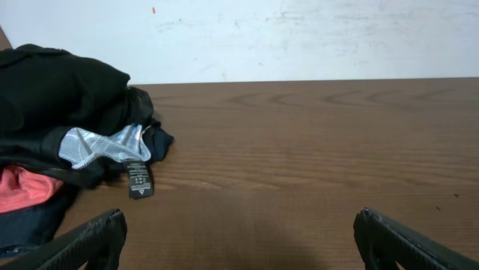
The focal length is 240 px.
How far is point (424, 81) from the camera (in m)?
0.578
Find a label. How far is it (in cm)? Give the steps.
Pixel: (140, 184)
Endpoints: (135, 161), (142, 197)
Size in pixels = √((142 − 135)² + (197 − 161)²) = 37 px
Actual size ≈ 4.8 cm
Depth = focal length × actual size ÷ size in pixels = 240 × 4.8 ÷ 37 = 31.1 cm
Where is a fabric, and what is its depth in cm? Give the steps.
Pixel: (85, 145)
Endpoints: (59, 149), (144, 144)
Size in pixels = √((144 − 59)² + (149 − 144)²) = 85 px
Actual size ≈ 10.0 cm
Depth = focal length × actual size ÷ size in pixels = 240 × 10.0 ÷ 85 = 28.2 cm
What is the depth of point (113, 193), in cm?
31.2
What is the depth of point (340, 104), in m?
0.495
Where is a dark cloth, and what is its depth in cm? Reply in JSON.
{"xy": [28, 224], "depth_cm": 25.0}
